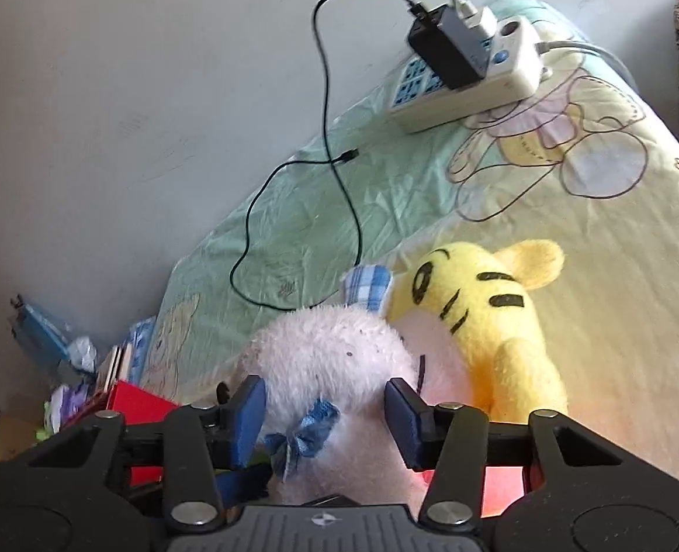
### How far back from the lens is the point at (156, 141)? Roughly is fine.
62 cm

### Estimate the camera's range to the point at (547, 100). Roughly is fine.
31 cm

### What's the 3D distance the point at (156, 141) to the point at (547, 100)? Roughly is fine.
55 cm

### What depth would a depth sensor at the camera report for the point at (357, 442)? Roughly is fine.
13 cm

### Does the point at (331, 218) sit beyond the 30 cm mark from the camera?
Yes

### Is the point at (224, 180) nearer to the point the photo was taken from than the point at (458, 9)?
No

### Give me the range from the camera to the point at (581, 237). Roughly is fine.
24 cm

